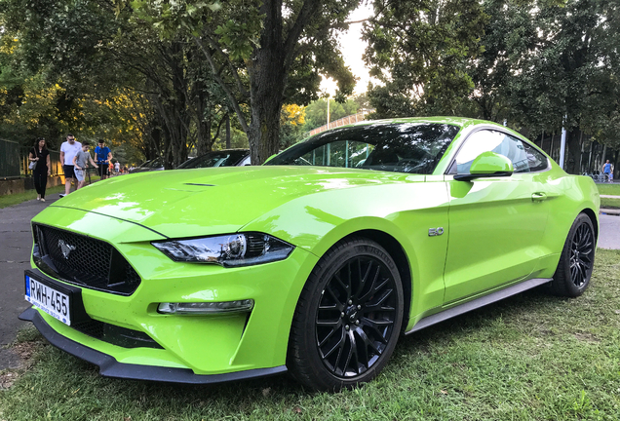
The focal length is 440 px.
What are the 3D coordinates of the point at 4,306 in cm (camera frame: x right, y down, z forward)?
(-238, 75, 341)

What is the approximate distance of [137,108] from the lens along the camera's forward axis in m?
28.4

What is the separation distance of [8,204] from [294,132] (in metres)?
25.8

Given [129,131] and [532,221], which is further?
[129,131]

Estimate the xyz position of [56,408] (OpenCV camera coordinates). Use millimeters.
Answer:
(-1138, 889, 1964)

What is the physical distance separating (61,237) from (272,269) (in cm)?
118

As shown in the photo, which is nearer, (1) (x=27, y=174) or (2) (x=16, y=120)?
(1) (x=27, y=174)

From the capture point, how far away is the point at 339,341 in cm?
211

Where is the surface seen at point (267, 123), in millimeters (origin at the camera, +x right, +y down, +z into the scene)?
(-682, -1404, 7051)

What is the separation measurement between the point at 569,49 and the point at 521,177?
50.9ft

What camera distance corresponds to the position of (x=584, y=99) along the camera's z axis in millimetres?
14766

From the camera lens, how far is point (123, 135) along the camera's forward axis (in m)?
40.2

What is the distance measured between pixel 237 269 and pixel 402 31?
9.81 meters

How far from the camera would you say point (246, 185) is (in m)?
2.25

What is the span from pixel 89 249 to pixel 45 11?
34.4 feet

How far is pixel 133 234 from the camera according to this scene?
187 cm

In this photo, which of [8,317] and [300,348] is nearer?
[300,348]

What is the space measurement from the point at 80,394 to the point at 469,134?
277 centimetres

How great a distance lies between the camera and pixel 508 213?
2979 millimetres

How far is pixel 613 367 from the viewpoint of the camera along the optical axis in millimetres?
2441

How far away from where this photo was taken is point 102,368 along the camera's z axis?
1.83 m

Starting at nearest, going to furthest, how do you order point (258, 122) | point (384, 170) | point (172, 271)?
point (172, 271) < point (384, 170) < point (258, 122)

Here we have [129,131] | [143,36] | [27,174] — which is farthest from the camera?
[129,131]
